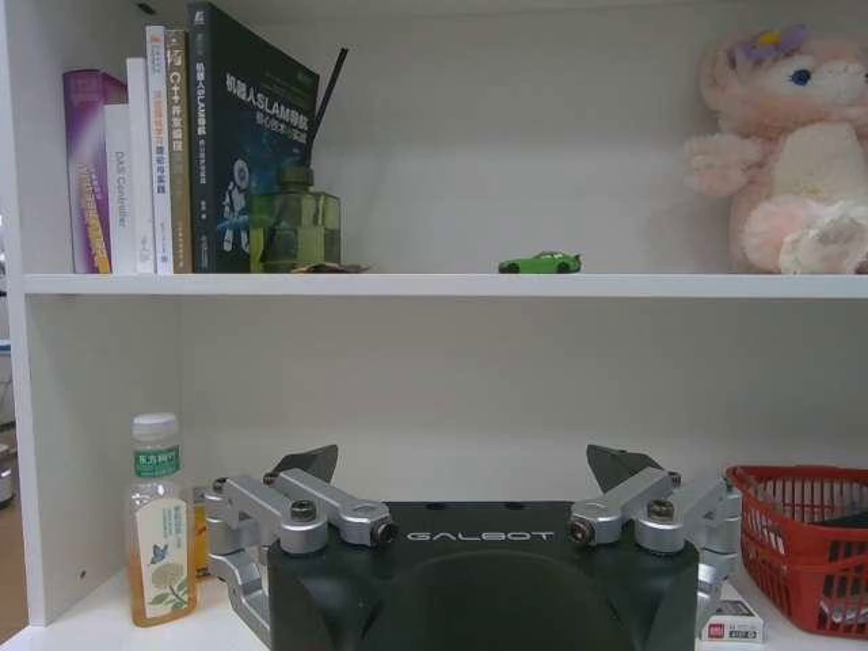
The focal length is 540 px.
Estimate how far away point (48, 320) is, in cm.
51.9
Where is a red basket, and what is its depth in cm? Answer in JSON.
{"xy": [809, 566], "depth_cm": 49.8}
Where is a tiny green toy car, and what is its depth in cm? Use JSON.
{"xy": [549, 261], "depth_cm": 52.6}
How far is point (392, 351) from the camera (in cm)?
70.4
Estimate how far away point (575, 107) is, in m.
0.649
